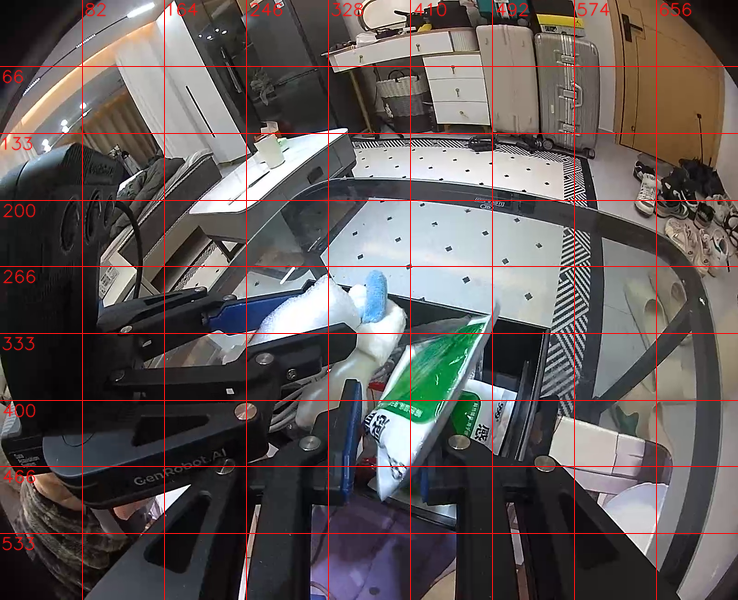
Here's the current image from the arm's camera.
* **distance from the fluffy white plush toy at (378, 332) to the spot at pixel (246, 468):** 10 cm
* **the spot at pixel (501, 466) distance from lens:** 7 cm
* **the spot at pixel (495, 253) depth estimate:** 82 cm
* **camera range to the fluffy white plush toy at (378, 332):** 15 cm
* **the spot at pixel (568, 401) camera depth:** 54 cm
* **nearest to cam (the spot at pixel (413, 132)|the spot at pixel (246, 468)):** the spot at pixel (246, 468)
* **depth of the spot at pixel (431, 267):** 85 cm
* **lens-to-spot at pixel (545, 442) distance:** 12 cm
